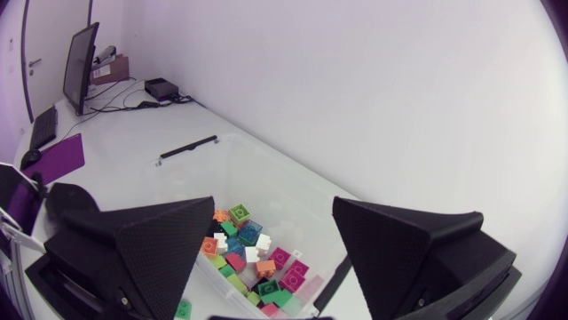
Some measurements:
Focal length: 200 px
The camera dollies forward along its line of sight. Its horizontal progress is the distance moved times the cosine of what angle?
35°

